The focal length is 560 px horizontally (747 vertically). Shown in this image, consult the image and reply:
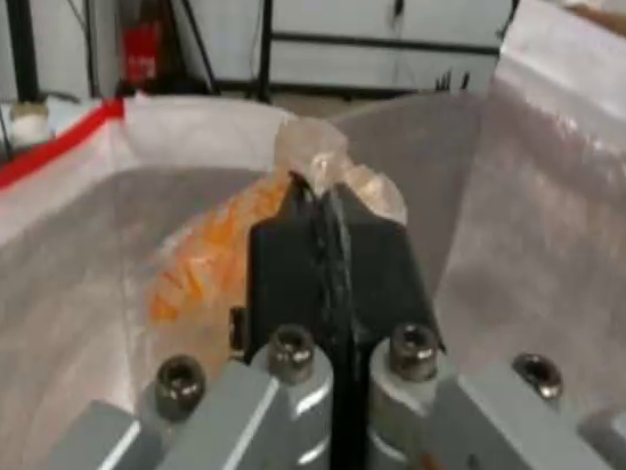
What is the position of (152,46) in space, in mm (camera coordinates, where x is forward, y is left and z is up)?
(2444, 737, 646)

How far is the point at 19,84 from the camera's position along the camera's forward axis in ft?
4.063

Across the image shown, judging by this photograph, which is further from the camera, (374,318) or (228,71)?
(228,71)

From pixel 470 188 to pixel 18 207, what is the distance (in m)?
0.245

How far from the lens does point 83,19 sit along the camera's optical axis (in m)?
1.604

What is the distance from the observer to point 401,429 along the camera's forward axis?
97mm

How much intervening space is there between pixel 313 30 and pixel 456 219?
2.629 meters

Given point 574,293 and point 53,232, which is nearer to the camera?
point 53,232

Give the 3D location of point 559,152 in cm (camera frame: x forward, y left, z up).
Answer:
(30.1, -12.9, 3.3)

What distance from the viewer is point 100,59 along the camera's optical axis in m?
1.838

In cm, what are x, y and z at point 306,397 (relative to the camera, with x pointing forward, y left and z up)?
(9.4, 0.1, -2.0)

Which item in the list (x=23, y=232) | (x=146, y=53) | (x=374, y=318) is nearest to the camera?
(x=374, y=318)

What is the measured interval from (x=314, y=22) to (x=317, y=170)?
2.799 metres

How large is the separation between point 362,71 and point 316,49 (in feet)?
0.893

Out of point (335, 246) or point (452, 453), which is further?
point (335, 246)

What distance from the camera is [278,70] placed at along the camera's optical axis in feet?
9.602

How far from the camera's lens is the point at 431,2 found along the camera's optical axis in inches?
113.80

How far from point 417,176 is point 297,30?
2.634m

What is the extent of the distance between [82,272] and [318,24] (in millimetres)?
2714

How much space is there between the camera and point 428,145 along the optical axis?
318mm

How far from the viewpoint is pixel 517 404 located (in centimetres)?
7.8

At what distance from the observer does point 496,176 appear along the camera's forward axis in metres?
0.327

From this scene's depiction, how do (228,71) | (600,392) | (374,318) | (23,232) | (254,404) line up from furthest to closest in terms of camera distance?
(228,71), (600,392), (23,232), (374,318), (254,404)
